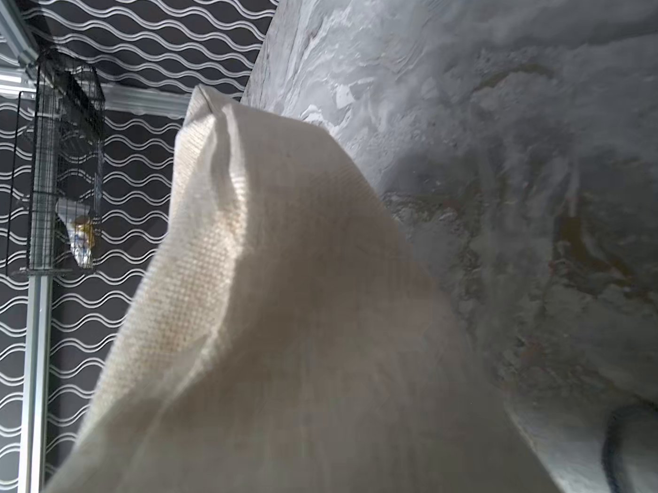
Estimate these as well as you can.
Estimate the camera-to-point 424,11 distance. 8.1 in.
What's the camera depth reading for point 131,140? 26.5 in.
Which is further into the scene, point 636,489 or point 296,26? Point 296,26.
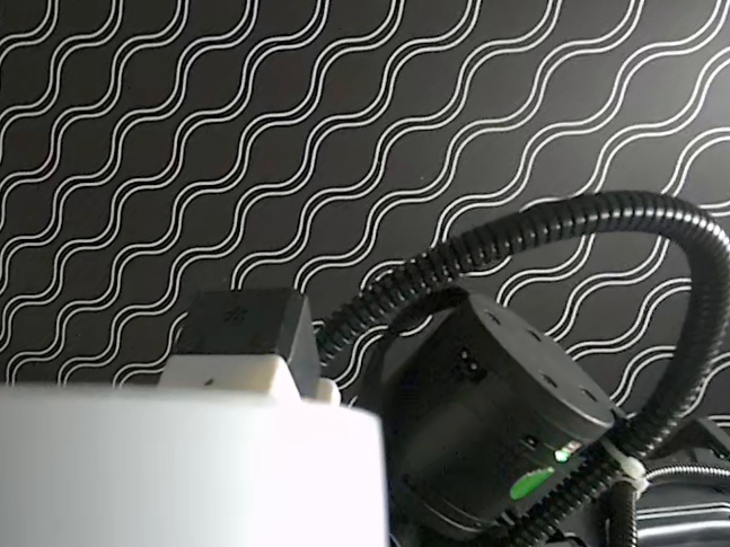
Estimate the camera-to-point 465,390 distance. 10.3 in.
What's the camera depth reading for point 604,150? 29.3 in.
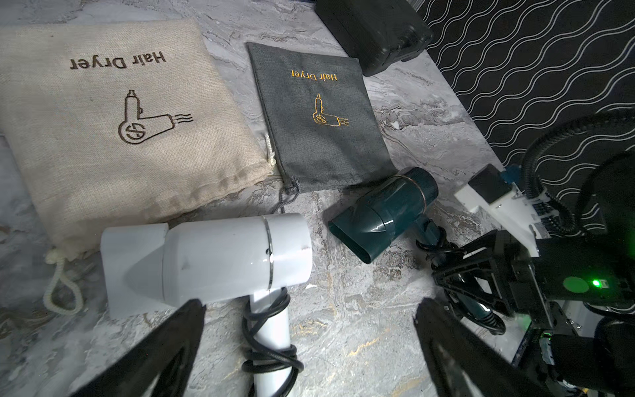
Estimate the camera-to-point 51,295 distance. 7.0 in.
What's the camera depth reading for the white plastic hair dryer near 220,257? 6.9 in.
